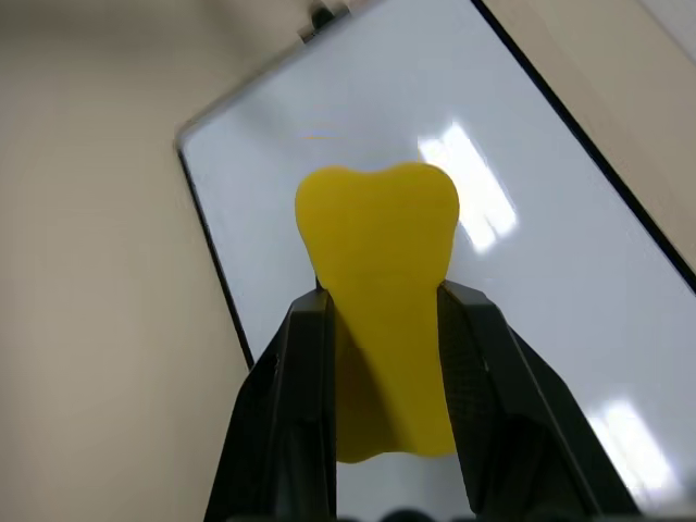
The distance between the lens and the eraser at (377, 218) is 10cm.
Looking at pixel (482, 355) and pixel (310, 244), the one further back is pixel (310, 244).
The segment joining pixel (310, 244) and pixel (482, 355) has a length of 5cm.
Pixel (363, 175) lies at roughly 10cm from the camera.
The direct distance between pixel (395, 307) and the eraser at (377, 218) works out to 2cm.
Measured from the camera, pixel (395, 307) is 10cm away.
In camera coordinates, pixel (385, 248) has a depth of 10cm.
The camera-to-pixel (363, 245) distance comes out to 10cm.
